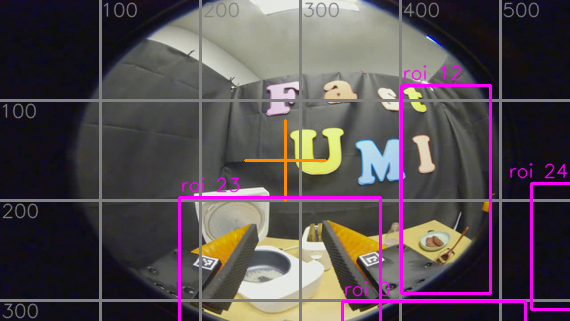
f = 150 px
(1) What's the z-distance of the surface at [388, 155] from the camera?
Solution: 747 mm
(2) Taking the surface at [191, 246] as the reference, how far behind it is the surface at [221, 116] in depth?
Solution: 453 mm
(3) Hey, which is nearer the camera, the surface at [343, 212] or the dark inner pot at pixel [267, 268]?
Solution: the dark inner pot at pixel [267, 268]
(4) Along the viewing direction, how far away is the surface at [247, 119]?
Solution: 1108 mm
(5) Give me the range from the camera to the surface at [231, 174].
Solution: 1045 mm
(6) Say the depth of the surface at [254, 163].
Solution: 1005 mm
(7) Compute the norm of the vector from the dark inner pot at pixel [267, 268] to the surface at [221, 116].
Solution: 1228 mm
